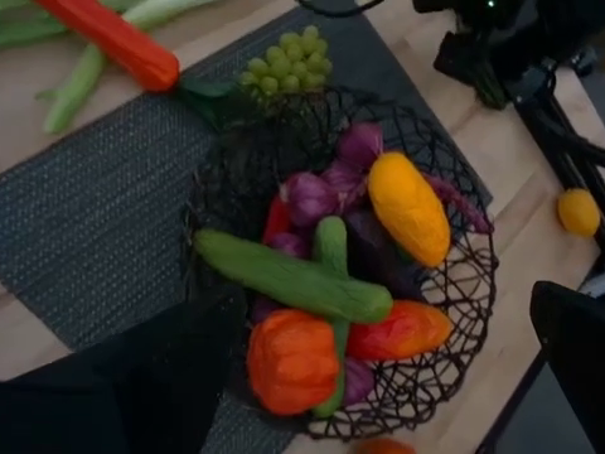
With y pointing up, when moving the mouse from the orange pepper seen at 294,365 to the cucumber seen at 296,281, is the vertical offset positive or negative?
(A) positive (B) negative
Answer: (A) positive
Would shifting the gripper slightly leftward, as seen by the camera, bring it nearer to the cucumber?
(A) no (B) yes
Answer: (B) yes
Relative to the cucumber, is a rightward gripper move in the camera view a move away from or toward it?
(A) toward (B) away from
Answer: (B) away from
